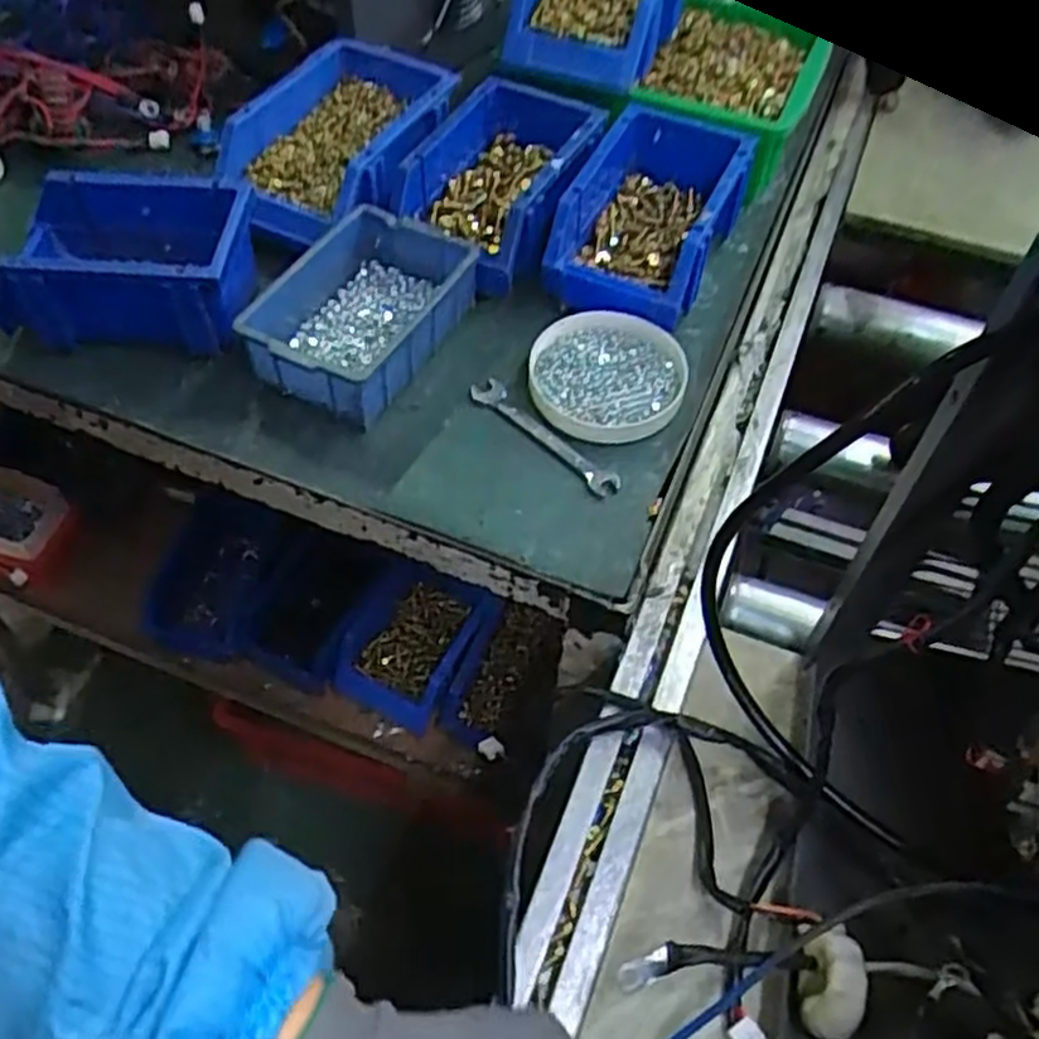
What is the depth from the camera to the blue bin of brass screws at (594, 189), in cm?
67.5
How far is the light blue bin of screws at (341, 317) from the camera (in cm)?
62.4
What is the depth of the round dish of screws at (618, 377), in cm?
60.2
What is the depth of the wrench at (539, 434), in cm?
58.5
